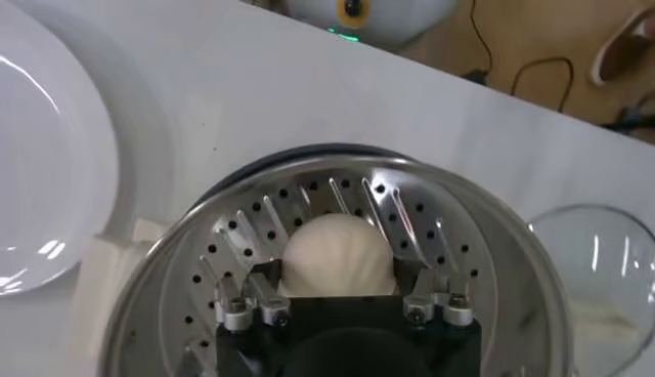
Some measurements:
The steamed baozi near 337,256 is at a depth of 22.8 cm.
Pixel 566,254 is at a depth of 44.1 cm.
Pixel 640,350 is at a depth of 47.7 cm.
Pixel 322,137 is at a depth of 39.5 cm.
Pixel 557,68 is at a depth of 104.7 cm.
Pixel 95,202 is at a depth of 37.1 cm.
